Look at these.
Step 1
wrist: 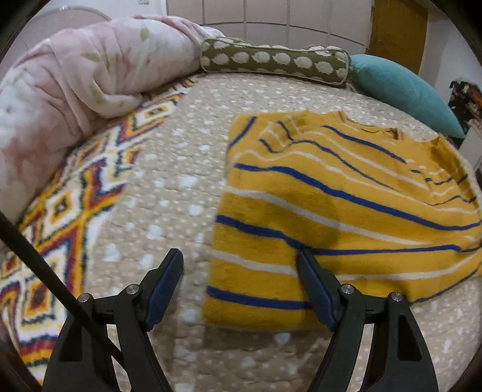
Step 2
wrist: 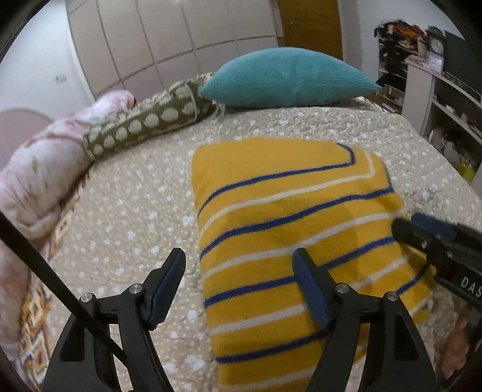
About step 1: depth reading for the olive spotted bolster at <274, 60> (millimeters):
354
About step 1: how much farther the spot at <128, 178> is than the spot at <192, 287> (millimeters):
62
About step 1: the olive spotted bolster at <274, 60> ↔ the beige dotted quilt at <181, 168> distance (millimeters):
387
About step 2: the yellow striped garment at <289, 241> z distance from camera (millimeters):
122
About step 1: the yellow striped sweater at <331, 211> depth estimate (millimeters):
112
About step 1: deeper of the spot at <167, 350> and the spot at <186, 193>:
spot at <186, 193>
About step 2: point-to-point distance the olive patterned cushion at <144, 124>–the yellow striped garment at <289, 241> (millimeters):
447
